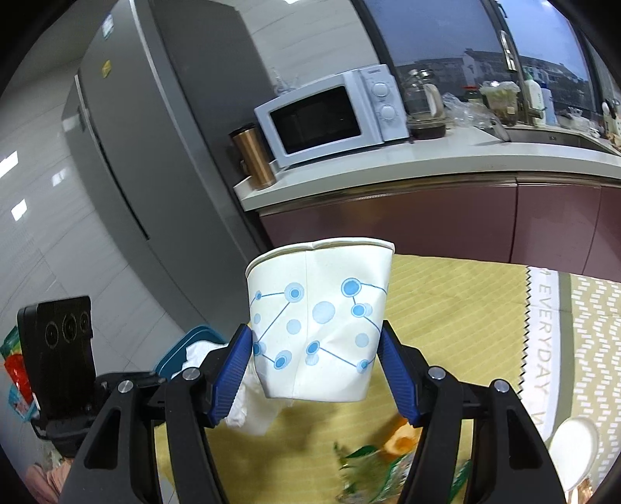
farther-by the spot at 113,340 vs the spot at 202,392: 88.1 cm
dist the spot at 141,185 to the spot at 351,137: 72.6 cm
the spot at 351,137 depth: 63.7 cm
